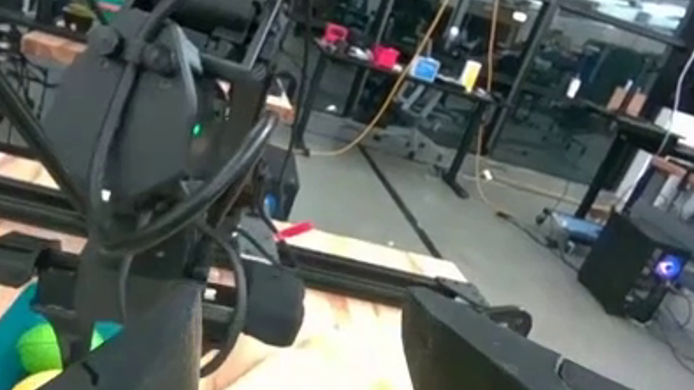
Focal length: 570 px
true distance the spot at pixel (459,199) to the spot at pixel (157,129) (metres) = 4.42
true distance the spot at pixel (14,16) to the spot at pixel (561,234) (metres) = 3.74
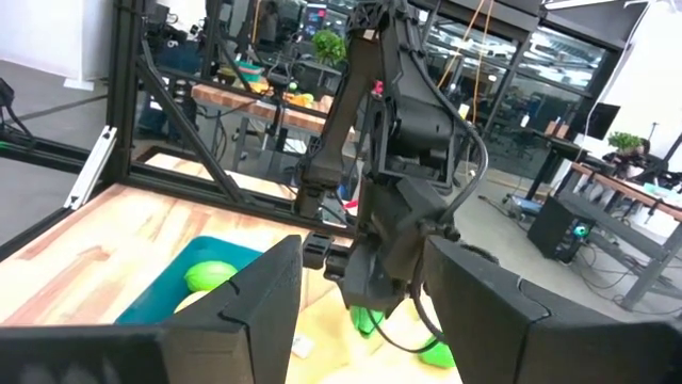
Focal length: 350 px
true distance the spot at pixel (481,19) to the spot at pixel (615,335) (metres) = 5.02
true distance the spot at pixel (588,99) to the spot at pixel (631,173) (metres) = 1.77
